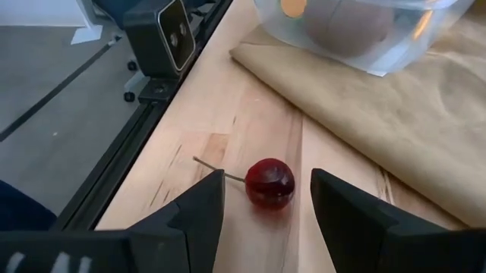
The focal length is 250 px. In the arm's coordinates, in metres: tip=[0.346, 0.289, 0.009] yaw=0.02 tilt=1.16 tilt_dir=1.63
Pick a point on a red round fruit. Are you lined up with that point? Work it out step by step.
Red round fruit: at (269, 178)
Spot straight below the gripper: (271, 179)
Error right in the image ≈ -0.001 m
Error up in the image ≈ -0.001 m
Image right, in the arm's axes = (cos(yaw), sin(yaw)) = (cos(0.02), sin(0.02)) = (1.000, 0.020)
Image up, in the arm's axes = (-sin(yaw), cos(yaw)) = (-0.020, 1.000)
Move = error right · image right + error up · image up = -0.001 · (1.000, 0.020) + (-0.001) · (-0.020, 1.000) = (-0.001, -0.001) m
Goal = tip + move = (0.346, 0.289) + (-0.001, -0.001) = (0.345, 0.288) m
Length of the move = √((-0.001)² + (-0.001)²) = 0.001 m
Lined up (within 0.02 m)? 0.001 < 0.02, so yes
